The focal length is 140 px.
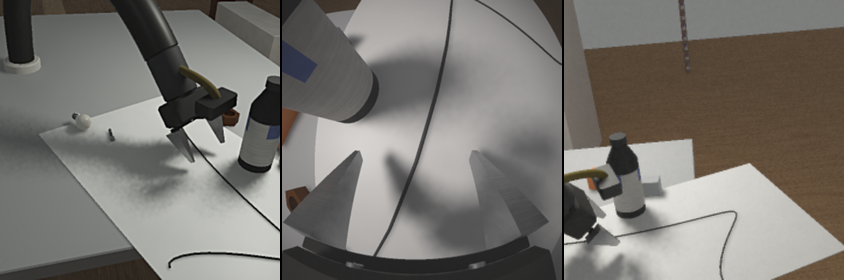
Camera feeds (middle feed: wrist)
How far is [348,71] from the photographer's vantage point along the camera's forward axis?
63 millimetres

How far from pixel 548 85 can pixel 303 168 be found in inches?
11.66

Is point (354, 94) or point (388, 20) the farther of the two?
point (388, 20)

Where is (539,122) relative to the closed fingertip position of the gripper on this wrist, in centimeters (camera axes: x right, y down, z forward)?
(12.0, -2.8, 1.2)

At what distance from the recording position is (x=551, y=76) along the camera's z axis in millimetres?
100

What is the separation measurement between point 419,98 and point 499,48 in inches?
4.05

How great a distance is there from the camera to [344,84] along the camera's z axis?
0.065 meters

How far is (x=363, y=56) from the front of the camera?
114 millimetres

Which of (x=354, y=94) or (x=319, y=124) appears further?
(x=319, y=124)

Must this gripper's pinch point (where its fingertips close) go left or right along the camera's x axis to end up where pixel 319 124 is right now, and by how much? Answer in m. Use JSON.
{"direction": "left", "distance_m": 0.103}

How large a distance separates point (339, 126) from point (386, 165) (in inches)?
2.30

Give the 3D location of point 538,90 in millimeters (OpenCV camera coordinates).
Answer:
(123, -51, 101)

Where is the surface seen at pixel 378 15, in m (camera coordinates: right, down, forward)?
(-0.052, -0.157, 0.117)

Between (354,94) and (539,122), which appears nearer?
(354,94)

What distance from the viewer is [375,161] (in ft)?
0.356

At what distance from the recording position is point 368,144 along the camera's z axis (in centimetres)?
11.0

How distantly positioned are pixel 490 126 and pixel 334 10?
2096 millimetres

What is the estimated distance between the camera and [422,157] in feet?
0.349

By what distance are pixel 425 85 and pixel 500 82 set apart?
0.069 m

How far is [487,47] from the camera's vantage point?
0.349 feet

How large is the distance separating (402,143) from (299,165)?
13.4cm

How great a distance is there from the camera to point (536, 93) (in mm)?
101

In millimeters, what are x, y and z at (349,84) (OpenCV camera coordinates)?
(-43, -33, 69)

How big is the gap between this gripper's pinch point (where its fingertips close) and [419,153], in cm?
1.5
